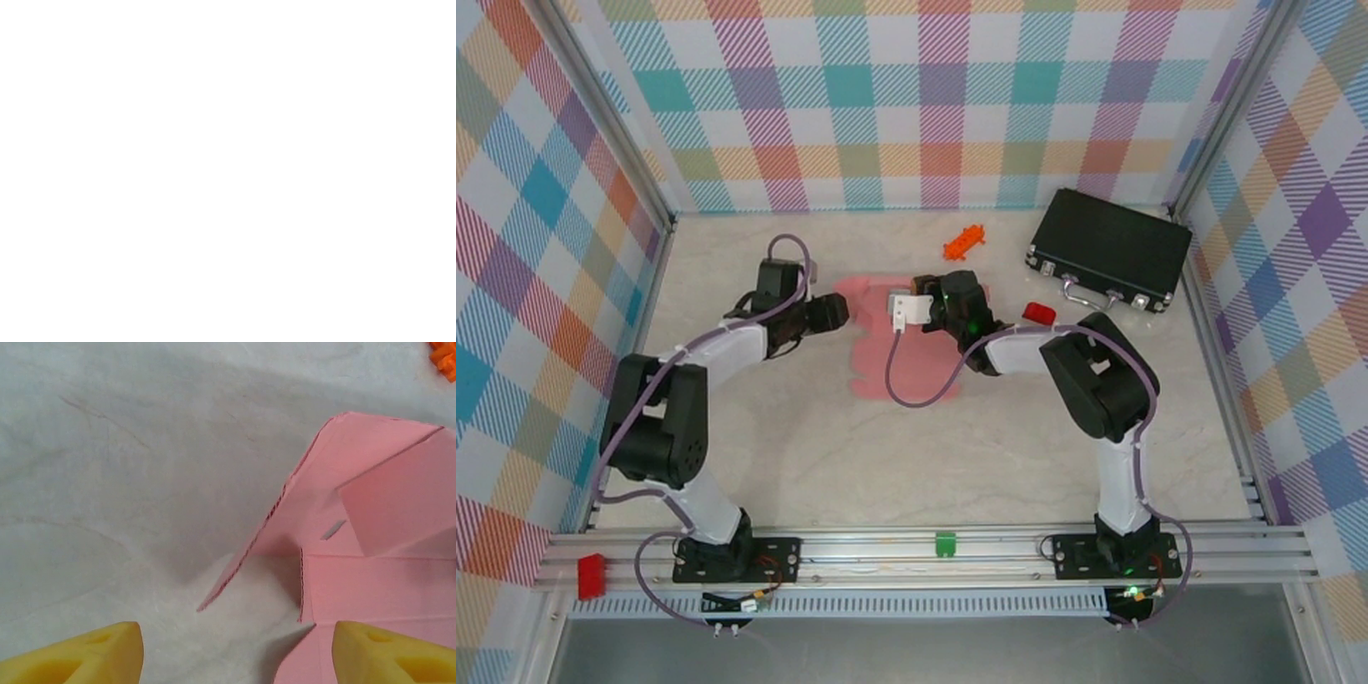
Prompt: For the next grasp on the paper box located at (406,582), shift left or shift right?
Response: Right.

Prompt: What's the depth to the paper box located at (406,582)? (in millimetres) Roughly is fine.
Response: 219 mm.

